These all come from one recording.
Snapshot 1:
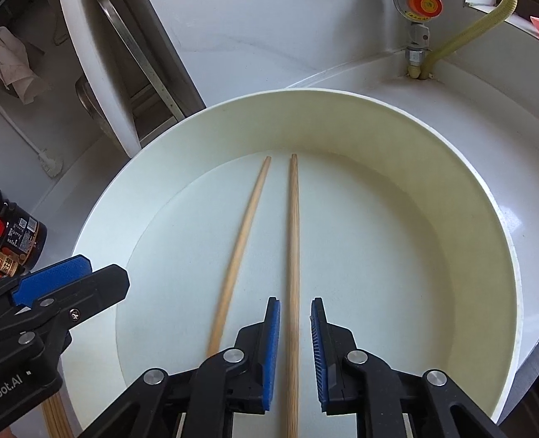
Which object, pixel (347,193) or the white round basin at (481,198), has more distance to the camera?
pixel (347,193)
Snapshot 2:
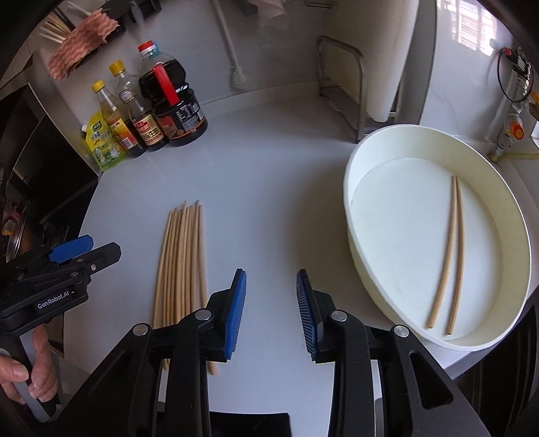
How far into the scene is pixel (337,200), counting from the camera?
around 0.273 meters
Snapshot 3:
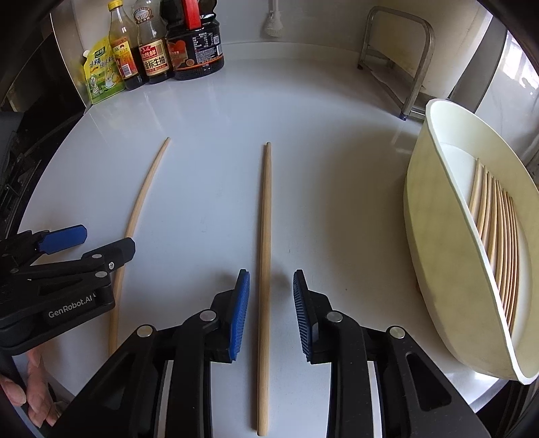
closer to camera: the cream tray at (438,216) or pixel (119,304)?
the cream tray at (438,216)
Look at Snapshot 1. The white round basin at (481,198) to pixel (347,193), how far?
around 0.099 meters
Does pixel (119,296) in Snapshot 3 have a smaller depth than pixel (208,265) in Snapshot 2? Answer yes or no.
yes
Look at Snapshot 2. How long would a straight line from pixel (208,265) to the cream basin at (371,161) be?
around 0.257 meters
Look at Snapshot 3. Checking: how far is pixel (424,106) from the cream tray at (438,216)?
around 0.263 meters
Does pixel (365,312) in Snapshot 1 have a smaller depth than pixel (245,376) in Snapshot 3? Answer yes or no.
no
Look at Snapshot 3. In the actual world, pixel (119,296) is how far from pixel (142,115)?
around 0.264 meters
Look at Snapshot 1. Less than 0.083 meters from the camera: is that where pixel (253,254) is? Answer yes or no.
no
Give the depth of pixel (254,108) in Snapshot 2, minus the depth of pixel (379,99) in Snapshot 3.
0.185 meters
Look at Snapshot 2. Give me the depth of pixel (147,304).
around 0.244 meters
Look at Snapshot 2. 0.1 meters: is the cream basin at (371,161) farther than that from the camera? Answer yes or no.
yes
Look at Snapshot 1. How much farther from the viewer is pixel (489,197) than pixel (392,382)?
around 0.034 meters
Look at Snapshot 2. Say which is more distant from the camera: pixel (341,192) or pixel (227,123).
pixel (227,123)
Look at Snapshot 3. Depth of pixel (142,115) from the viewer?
around 0.237 meters
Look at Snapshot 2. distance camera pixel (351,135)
around 0.336 meters
